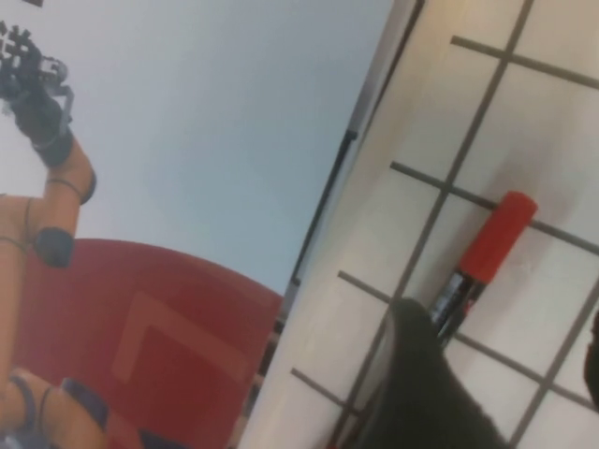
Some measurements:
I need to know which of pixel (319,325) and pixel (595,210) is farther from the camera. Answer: That's pixel (319,325).
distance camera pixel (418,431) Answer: Approximately 71 millimetres.
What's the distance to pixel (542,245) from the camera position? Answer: About 163 millimetres.
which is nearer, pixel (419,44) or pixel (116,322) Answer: Pixel (419,44) is nearer.
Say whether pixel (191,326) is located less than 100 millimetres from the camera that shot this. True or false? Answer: False
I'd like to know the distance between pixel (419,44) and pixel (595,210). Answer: About 66 millimetres, straight-line.
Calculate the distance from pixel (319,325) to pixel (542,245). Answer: I get 76 millimetres.
